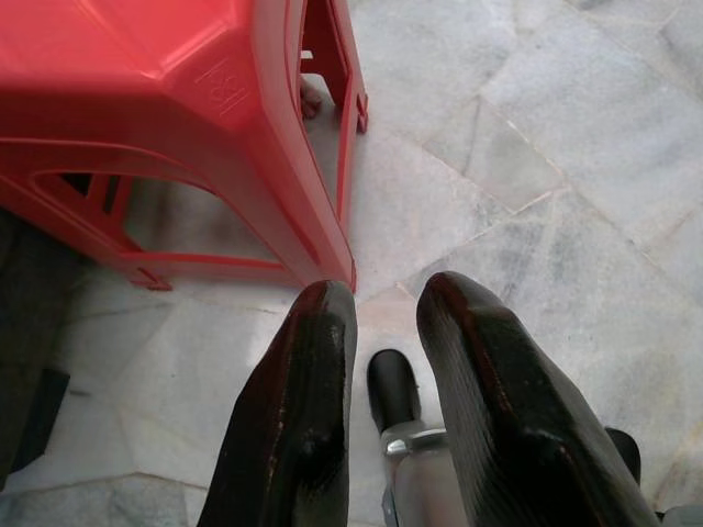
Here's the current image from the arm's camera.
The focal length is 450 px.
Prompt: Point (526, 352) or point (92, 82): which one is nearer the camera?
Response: point (526, 352)

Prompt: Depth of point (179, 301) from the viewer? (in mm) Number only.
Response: 700

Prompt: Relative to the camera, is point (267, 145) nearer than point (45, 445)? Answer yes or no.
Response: yes

